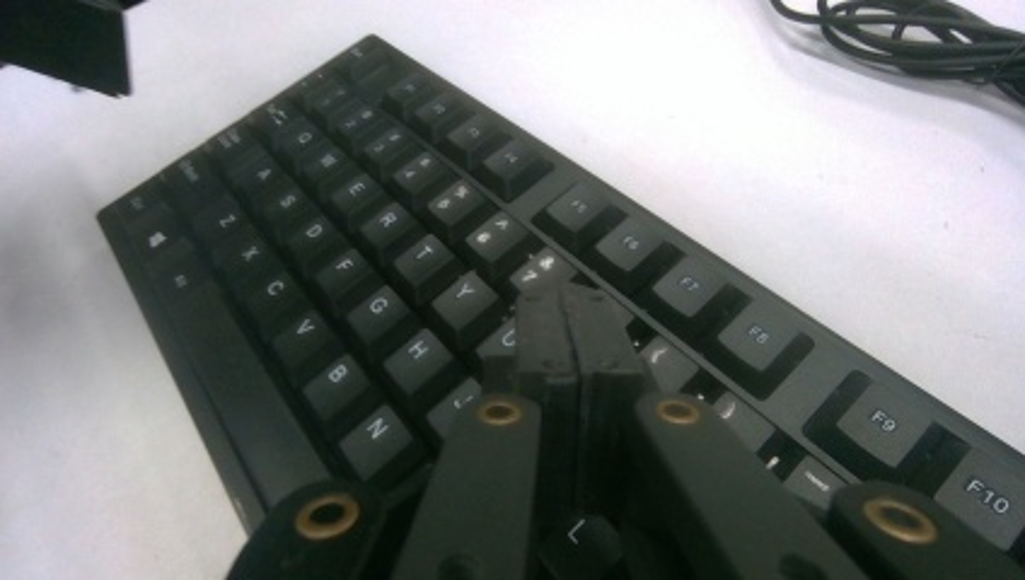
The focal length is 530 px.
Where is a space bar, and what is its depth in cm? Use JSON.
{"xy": [271, 445], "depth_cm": 12.7}
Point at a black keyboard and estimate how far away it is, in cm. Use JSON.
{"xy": [332, 247], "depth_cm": 15.5}
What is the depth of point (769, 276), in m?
0.150
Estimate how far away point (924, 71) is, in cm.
17.8
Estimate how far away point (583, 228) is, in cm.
14.1
